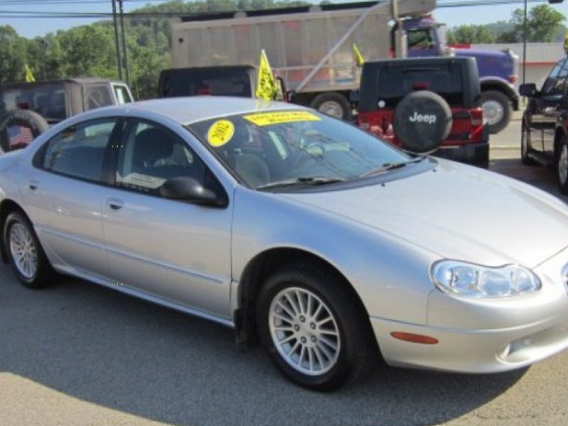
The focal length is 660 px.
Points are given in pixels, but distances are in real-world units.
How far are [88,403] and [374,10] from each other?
49.5 feet

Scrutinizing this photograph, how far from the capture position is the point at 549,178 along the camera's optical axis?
1009 centimetres

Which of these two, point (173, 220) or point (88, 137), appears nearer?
point (173, 220)

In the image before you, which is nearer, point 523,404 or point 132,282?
point 523,404

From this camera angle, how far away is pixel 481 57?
18.4 m

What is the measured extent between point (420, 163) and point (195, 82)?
22.9 feet

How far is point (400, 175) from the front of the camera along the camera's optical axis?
4.15 metres

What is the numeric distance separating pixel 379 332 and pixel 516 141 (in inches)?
546

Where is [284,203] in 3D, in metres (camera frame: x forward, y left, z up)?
(3.59, 0.00, 0.05)

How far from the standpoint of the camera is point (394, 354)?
3.19 meters

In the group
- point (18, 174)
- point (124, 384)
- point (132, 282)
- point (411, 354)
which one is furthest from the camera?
point (18, 174)

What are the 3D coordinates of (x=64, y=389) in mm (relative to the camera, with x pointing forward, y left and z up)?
(3689, 1225, -988)

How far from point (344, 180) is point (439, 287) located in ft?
3.79

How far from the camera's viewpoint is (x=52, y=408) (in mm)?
3480

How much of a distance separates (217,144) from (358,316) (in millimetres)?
1466

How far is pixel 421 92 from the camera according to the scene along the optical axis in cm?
759

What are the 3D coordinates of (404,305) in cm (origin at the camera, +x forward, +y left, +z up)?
(307, -56, -43)

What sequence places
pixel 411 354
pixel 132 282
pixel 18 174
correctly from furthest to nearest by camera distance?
1. pixel 18 174
2. pixel 132 282
3. pixel 411 354

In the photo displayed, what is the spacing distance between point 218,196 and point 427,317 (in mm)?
1425

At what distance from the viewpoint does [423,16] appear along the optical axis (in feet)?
59.9

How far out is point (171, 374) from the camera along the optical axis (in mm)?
3811

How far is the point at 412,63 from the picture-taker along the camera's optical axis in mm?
8649

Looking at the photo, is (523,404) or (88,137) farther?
(88,137)
